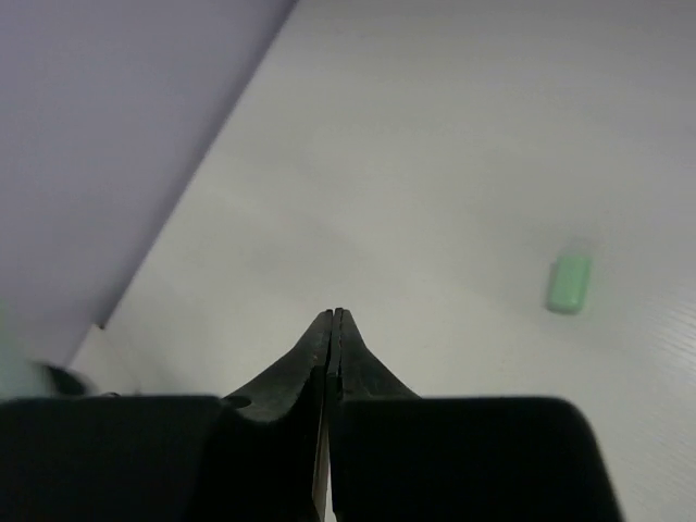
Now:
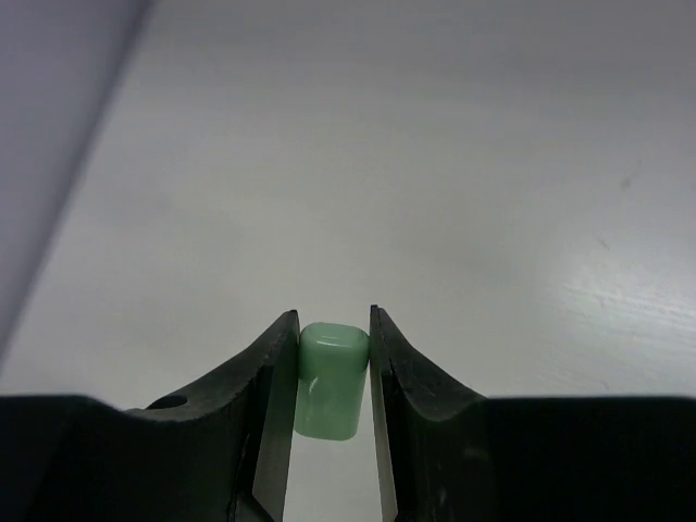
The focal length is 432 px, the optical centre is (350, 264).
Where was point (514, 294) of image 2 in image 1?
[668, 264]
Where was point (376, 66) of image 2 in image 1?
[547, 28]
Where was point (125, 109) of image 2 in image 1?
[295, 64]
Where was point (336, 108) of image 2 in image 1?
[496, 67]
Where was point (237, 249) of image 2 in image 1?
[373, 191]
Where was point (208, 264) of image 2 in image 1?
[343, 203]
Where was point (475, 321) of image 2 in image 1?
[614, 286]
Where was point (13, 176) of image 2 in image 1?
[196, 112]
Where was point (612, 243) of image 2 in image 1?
out of view
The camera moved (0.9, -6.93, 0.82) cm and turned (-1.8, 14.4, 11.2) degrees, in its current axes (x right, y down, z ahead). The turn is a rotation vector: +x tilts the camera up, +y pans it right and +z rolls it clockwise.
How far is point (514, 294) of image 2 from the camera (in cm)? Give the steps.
In image 1: (668, 264)
Lens distortion: small
Without the rotation = (668, 264) rotated by (1.8, -14.4, -11.2) degrees = (519, 207)
Parallax in y = 207 - 294 = -87 px
Pixels from centre = 207 - 264 = -57 px
Depth = (focal length · move down - pixels from centre · move ahead) / parallax = (432 · (-6.93) - (-57) · 0.82) / (-87) = (-2993.76 - (-46.74)) / (-87) = -2947.02 / (-87) = 33.9 cm
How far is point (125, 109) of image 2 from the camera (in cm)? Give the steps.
In image 1: (295, 64)
Lens distortion: small
Without the rotation = (295, 64) rotated by (1.8, -14.4, -11.2) degrees = (133, 58)
Parallax in y = 58 - 109 = -51 px
Pixels from centre = 58 - 264 = -206 px
Depth = (focal length · move down - pixels from centre · move ahead) / parallax = (432 · (-6.93) - (-206) · 0.82) / (-51) = (-2993.76 - (-168.92)) / (-51) = -2824.84 / (-51) = 55.4 cm
